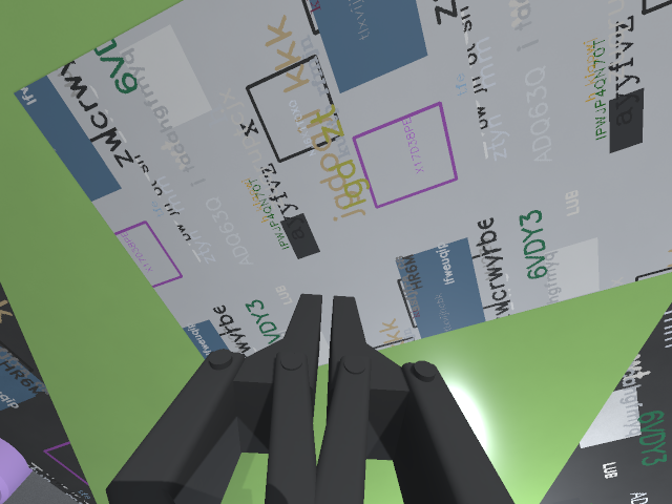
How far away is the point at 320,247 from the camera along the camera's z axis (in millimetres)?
169

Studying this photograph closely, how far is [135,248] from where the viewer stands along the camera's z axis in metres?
0.173

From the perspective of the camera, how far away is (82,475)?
0.886 feet

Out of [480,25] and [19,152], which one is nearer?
[480,25]

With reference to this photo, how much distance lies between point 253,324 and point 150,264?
73mm

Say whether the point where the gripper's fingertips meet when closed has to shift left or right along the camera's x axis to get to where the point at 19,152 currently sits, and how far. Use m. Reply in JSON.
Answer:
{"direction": "left", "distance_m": 0.163}

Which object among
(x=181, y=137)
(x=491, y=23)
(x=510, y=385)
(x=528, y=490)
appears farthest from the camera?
(x=528, y=490)

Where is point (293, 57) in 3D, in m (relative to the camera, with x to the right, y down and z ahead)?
(-0.019, -0.088, 0.132)

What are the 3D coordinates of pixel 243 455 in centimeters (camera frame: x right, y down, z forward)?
(-7.9, 17.4, 25.0)

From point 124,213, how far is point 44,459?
0.884 feet

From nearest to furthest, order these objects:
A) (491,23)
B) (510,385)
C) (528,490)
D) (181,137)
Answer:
(491,23) < (181,137) < (510,385) < (528,490)

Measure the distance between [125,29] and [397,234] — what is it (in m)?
0.160

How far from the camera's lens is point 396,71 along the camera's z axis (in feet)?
0.436

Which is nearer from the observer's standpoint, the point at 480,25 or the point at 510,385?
the point at 480,25

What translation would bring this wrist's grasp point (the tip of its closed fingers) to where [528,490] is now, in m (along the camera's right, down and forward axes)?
(0.173, 0.185, 0.160)

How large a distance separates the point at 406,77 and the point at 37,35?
16.8 centimetres

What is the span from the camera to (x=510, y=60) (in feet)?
0.425

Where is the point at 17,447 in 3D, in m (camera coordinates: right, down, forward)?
(-0.280, 0.172, 0.256)

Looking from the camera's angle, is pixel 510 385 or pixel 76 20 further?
pixel 510 385

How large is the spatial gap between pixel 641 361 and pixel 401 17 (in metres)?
0.257

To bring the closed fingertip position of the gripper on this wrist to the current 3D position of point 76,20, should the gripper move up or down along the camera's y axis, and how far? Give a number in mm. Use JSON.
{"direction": "up", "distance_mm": 127}

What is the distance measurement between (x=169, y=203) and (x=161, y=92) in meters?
0.054

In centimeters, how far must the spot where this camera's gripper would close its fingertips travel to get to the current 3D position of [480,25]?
14.0

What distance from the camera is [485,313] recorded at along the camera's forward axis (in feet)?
0.602

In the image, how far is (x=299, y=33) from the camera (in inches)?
5.04

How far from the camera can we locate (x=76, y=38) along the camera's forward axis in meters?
0.132

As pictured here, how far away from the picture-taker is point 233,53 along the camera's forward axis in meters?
0.132
